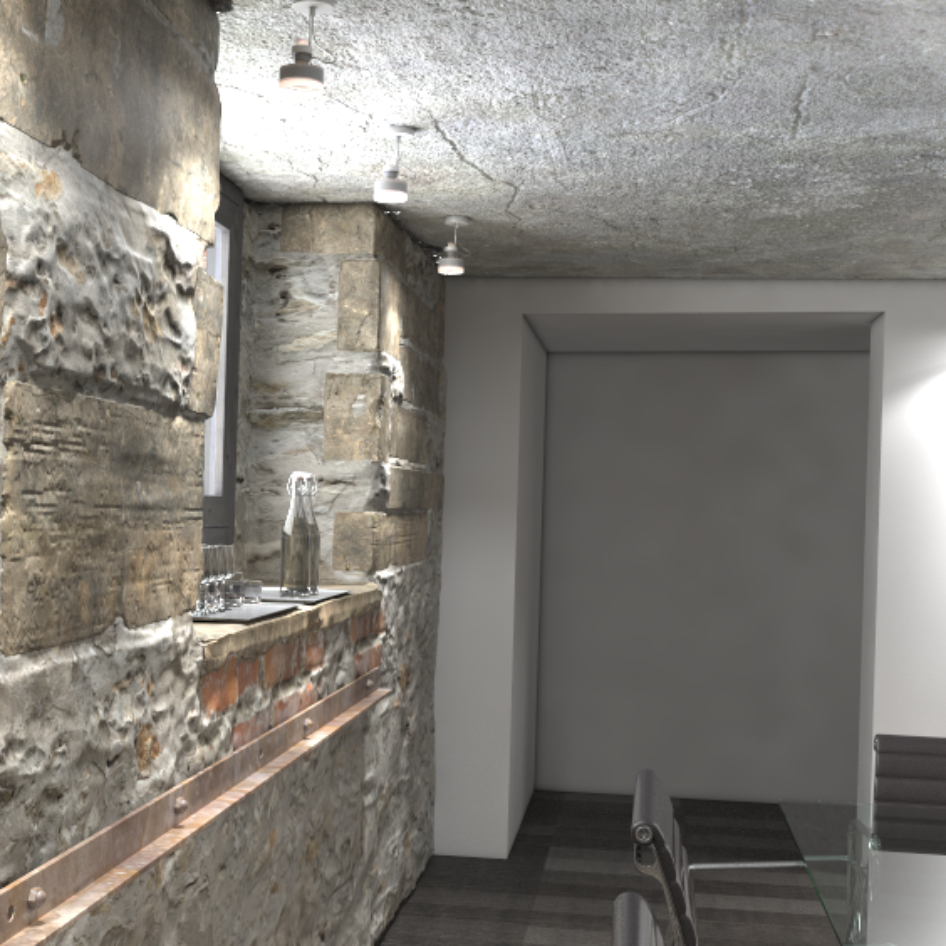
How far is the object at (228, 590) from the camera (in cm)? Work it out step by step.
Edge pixels: (198, 595), (261, 587)
Actual size ≈ 13.6 cm
Size in pixels = √((261 - 198)² + (595 - 587)²) = 64 px
Focal length ≈ 1490 px
Distance = focal length · actual size / size in pixels = 1490 · 13.6 / 64 = 316.6 cm
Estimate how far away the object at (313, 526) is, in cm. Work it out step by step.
Edge pixels: (313, 474), (312, 592)
Actual size ≈ 29.1 cm
Size in pixels = √((313 - 312)² + (592 - 474)²) = 118 px
Distance = focal length · actual size / size in pixels = 1490 · 29.1 / 118 = 367.4 cm
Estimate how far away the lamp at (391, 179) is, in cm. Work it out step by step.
Edge pixels: (403, 123), (388, 206)
Actual size ≈ 18.9 cm
Size in pixels = √((403 - 388)² + (206 - 123)²) = 84 px
Distance = focal length · actual size / size in pixels = 1490 · 18.9 / 84 = 335.2 cm
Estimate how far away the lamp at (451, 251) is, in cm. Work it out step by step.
Edge pixels: (456, 215), (449, 276)
Actual size ≈ 18.1 cm
Size in pixels = √((456 - 449)² + (276 - 215)²) = 61 px
Distance = focal length · actual size / size in pixels = 1490 · 18.1 / 61 = 442.1 cm
